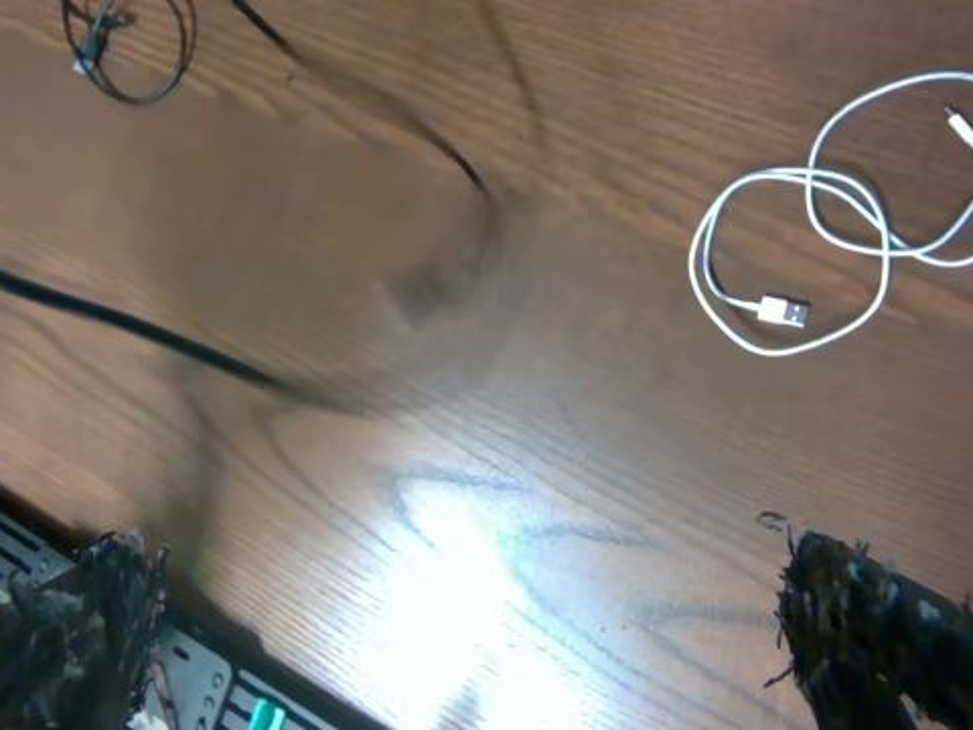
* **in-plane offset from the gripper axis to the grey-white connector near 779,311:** right: 19.2 centimetres, down: 6.3 centimetres
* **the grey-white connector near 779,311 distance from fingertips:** 35.8 centimetres
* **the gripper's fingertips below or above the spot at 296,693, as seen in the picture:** above
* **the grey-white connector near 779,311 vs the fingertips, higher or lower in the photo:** higher
